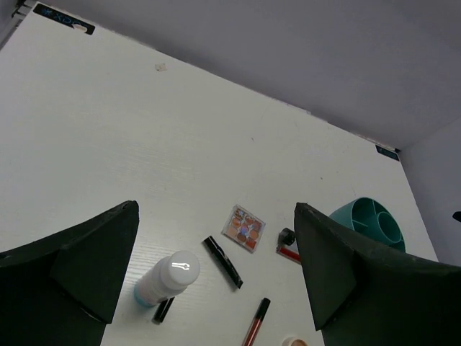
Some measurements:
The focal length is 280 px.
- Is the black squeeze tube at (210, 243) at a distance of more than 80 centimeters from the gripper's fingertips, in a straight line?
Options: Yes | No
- No
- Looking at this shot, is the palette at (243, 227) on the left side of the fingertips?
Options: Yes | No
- No
